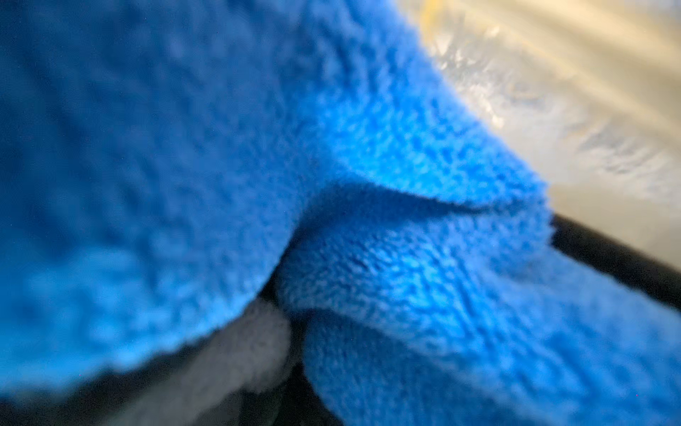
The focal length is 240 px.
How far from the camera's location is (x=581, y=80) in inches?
2.66

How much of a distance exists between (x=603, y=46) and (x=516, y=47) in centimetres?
2.0

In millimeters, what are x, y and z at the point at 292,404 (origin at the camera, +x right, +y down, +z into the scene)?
(-9, 47, 61)

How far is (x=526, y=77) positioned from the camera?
0.072 metres

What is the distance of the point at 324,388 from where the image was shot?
0.218ft

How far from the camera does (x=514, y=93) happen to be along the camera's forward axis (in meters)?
0.073

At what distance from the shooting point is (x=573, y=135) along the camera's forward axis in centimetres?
7.0

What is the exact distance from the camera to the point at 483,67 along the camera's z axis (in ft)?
0.246

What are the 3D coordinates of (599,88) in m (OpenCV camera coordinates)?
(0.076, -0.032, 0.067)

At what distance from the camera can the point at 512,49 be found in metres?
0.072

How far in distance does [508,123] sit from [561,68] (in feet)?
0.058

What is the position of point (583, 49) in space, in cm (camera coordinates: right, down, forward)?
(7.2, -4.2, 6.6)

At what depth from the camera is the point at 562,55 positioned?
2.68 inches

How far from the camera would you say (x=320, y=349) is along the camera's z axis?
70mm
